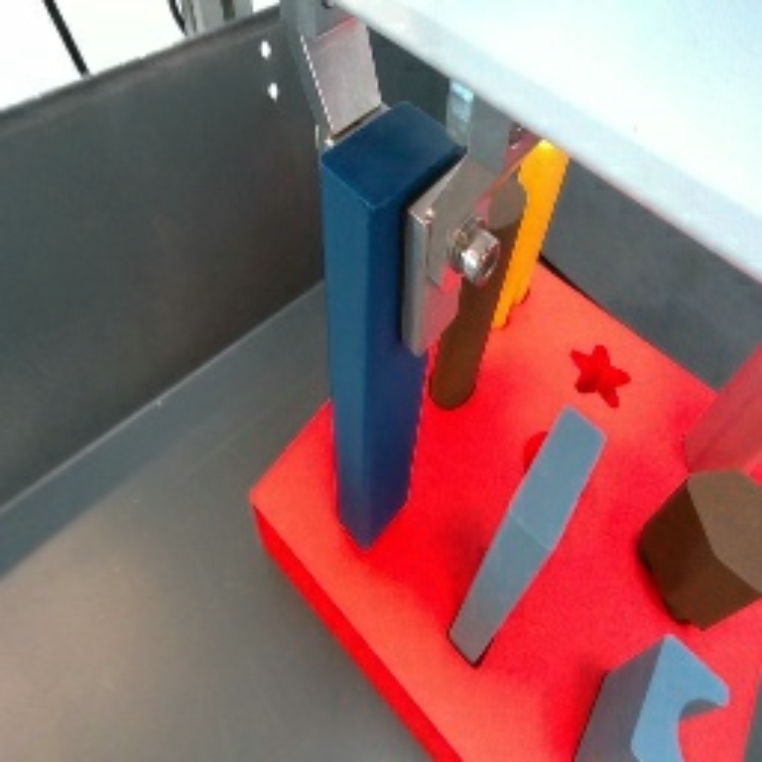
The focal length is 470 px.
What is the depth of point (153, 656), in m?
0.250
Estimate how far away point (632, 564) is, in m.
0.236
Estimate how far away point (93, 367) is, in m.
0.291
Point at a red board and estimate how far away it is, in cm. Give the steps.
Pixel: (394, 605)
Opposite edges: (388, 696), (684, 462)
Apparent size = √((684 − 388)² + (696 − 462)²) = 377 px
Physical size ≈ 19.4 cm
Depth = focal length × physical size ÷ apparent size = 470 × 19.4 ÷ 377 = 24.2 cm
